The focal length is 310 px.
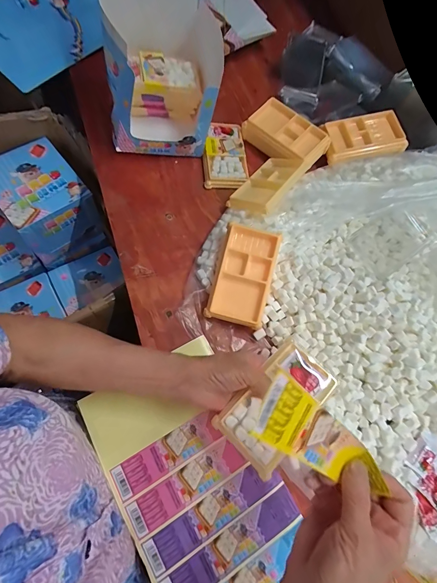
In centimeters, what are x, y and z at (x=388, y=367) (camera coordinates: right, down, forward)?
(23.8, 10.6, 43.0)

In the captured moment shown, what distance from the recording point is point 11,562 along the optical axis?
17.7 centimetres

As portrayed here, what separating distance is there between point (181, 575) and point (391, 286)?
42.9 cm

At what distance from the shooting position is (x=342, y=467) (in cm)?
24.1

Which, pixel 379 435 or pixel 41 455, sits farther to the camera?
pixel 379 435

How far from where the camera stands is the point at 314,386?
0.353 meters

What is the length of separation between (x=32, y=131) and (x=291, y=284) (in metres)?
0.567

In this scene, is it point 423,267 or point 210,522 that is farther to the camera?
point 423,267

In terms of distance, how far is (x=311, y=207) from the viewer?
477mm

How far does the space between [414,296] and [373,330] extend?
8.1cm

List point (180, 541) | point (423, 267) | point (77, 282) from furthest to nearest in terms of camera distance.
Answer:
point (77, 282) > point (423, 267) > point (180, 541)

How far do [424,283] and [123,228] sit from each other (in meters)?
0.476

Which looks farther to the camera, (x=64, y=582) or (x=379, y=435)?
(x=379, y=435)

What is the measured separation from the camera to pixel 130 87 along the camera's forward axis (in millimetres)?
417

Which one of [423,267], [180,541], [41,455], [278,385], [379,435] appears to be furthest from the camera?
[423,267]

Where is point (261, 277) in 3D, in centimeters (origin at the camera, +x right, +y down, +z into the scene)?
(6.1, -1.9, 43.1)

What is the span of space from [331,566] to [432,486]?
27.0cm

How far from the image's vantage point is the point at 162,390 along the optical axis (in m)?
0.322

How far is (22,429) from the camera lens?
232mm

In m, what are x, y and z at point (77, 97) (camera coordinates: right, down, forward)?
(-0.252, -0.347, 0.547)

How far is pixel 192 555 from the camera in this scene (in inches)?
13.01

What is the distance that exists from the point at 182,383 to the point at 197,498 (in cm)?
14.1

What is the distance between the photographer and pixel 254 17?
65.7cm
